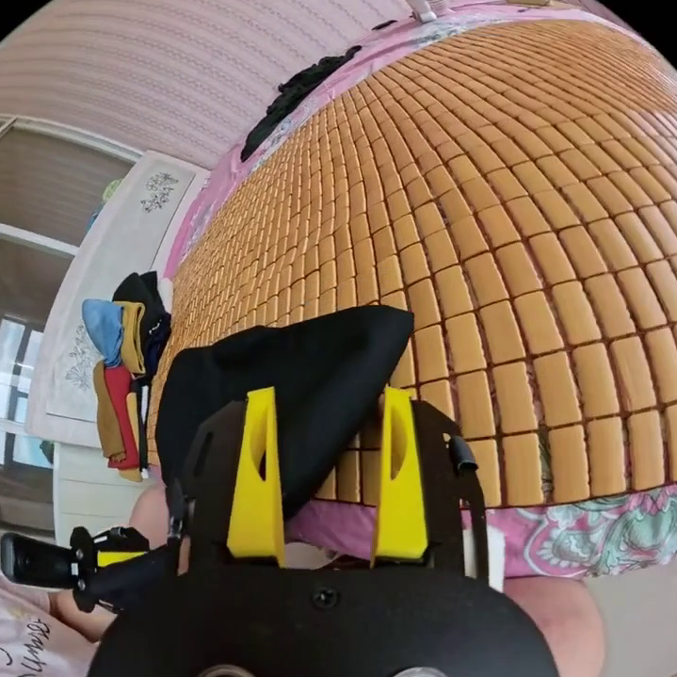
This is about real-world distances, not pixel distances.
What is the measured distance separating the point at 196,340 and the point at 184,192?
162.7 centimetres

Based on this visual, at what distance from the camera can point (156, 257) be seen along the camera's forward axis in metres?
1.364

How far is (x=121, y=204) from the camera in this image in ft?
4.094

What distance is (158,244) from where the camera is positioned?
1388mm

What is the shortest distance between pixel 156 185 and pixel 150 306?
126.7 cm

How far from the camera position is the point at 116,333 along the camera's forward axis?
765mm

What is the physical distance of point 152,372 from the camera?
0.874 metres

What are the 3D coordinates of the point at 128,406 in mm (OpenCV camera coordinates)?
(-792, 220, 782)

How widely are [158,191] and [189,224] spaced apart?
47.9 cm

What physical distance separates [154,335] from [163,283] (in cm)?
33.2

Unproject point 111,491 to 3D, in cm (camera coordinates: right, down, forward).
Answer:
(-112.3, 69.3, 84.6)

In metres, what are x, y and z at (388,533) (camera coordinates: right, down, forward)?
(0.013, 0.048, 0.054)

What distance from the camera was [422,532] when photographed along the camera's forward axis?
54mm

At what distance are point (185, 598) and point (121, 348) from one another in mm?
1065

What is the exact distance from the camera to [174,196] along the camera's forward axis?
1512mm

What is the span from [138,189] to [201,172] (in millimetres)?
509

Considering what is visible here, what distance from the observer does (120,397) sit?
30.34 inches

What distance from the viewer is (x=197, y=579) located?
35 mm
